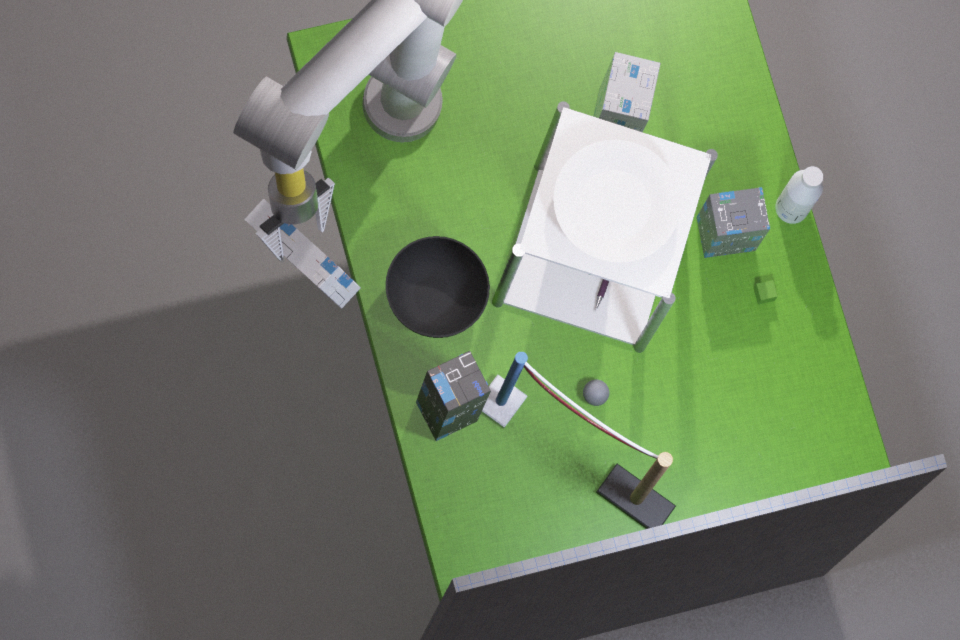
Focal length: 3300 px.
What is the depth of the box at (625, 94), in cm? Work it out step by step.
Actual span ≈ 10.1 cm
Endpoints: (618, 124), (635, 57)
Span in the image = √((635 − 618)² + (124 − 57)²) = 69 px
Depth = focal length × actual span ÷ span in the image = 3300 × 10.1 ÷ 69 = 483.0 cm
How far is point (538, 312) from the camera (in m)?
4.884
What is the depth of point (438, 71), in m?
4.724
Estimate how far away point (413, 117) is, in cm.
490.9
